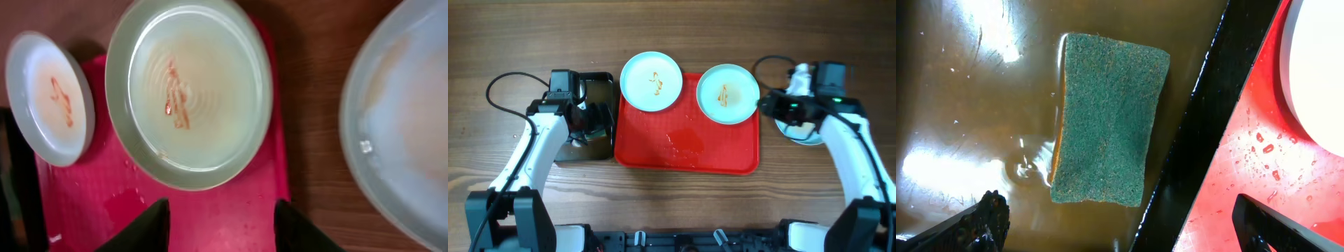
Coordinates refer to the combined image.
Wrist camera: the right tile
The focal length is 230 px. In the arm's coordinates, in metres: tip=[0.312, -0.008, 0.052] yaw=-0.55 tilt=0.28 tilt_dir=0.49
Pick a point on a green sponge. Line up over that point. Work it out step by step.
Green sponge: at (1105, 129)
Spot straight below the gripper: (1107, 165)
Error right in the picture ≈ -0.001 m
Error up in the picture ≈ 0.022 m
Picture right, in the arm's axes = (cos(yaw), sin(yaw)) = (cos(-0.55), sin(-0.55)) = (0.853, -0.523)
Picture up, in the arm's axes = (-sin(yaw), cos(yaw)) = (0.523, 0.853)
Move = error right * picture right + error up * picture up = -0.001 * (0.853, -0.523) + 0.022 * (0.523, 0.853) = (0.011, 0.019) m
New position = tip + move = (0.312, -0.008) + (0.011, 0.019) = (0.323, 0.011) m
Distance to move = sqrt(0.011^2 + 0.019^2) = 0.022 m
Lined up before moving (within 0.02 m)? 0.022 >= 0.02, so no
